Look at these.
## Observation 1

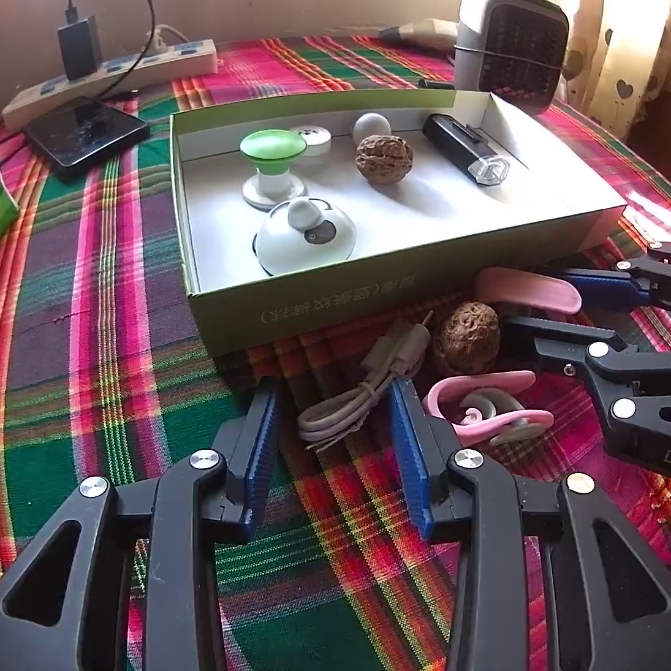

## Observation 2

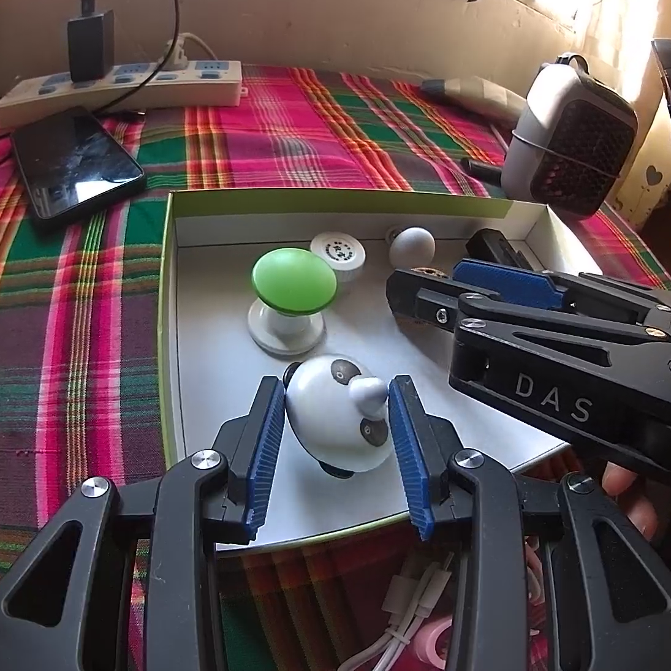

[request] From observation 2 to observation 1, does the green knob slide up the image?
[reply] Yes
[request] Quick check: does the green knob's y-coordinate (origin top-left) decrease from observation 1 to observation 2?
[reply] No
